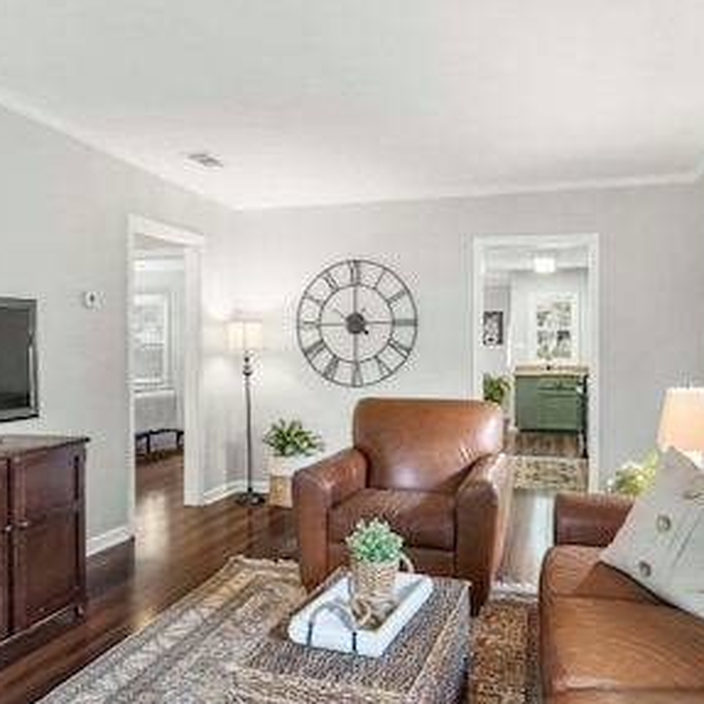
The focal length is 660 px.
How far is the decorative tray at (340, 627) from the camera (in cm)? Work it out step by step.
Opposite edges: (289, 640), (432, 579)
Physical size ≈ 40.7 cm
Apparent size = √((432 − 289)² + (640 − 579)²) = 155 px
Depth = focal length × physical size ÷ apparent size = 660 × 40.7 ÷ 155 = 173.3 cm
